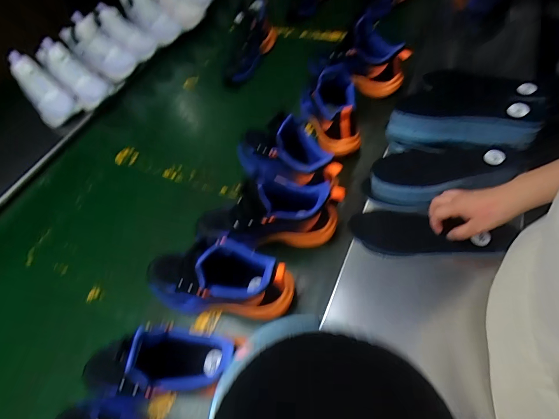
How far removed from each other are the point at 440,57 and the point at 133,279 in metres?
1.060

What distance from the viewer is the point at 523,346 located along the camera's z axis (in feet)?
0.947

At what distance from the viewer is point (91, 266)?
24.03 inches

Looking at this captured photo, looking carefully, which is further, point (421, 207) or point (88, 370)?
point (421, 207)

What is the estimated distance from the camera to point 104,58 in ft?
3.170

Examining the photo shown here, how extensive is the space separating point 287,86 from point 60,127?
2.317 ft

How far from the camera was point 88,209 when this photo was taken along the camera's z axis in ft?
2.207

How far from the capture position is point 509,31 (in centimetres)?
97.5

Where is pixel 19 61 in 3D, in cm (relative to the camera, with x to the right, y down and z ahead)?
(-73.3, -41.8, 87.5)

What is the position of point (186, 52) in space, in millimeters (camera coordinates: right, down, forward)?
(-366, -618, 1218)

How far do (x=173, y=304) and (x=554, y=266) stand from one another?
48.3 centimetres

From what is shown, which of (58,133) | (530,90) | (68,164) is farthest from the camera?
(58,133)

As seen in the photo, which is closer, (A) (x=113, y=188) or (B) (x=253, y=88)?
(A) (x=113, y=188)

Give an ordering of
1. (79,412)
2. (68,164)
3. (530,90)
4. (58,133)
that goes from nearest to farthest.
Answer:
(79,412)
(530,90)
(68,164)
(58,133)

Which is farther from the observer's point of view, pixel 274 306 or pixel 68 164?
pixel 68 164

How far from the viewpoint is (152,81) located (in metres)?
1.085

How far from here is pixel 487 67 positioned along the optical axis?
1.041 m

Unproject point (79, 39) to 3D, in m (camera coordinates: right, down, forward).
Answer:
(-0.654, -0.558, 1.015)

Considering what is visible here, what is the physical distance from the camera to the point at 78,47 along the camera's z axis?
103.2 centimetres

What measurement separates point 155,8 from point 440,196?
1184 millimetres

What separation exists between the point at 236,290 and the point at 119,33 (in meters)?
1.095

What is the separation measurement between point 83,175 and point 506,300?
92.5 centimetres

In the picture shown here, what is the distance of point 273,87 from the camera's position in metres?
1.045
